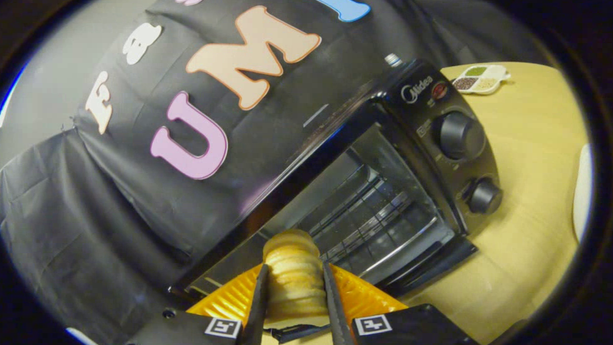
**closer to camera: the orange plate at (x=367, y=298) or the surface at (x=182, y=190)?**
Closer: the orange plate at (x=367, y=298)

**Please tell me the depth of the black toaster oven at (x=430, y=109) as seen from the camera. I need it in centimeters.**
Roughly 10.3 cm.

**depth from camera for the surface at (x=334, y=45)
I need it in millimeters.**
The camera is 481 mm from the surface at (x=334, y=45).

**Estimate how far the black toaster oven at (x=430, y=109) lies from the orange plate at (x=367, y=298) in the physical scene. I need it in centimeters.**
That's roughly 12.7 cm.

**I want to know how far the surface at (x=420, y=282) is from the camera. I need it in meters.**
About 0.154 m from the camera.

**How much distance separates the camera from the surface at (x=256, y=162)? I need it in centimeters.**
Close to 62.4 cm.

